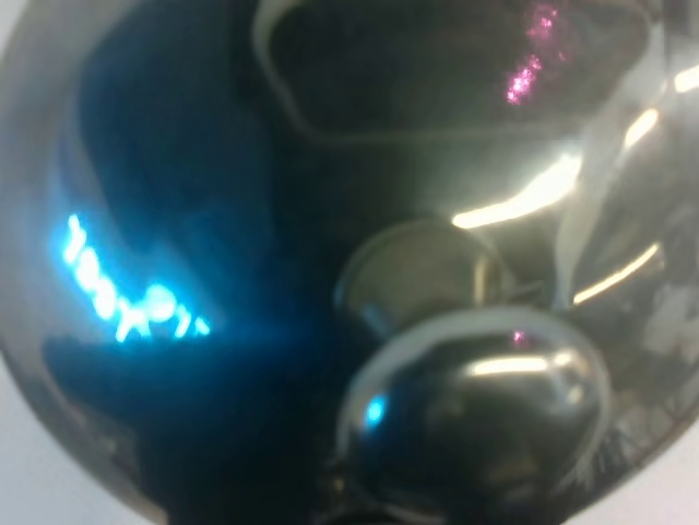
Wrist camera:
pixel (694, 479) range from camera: 10 in
